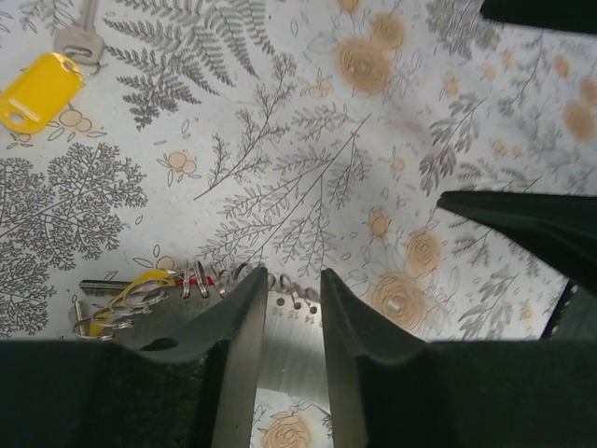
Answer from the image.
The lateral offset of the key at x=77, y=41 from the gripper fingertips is 12.2 cm to the left.
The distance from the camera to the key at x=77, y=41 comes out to 20.3 cm.
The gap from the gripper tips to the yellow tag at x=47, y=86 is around 16.2 cm.
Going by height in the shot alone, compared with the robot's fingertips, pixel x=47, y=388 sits lower.
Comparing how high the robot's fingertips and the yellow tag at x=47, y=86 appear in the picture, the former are lower.
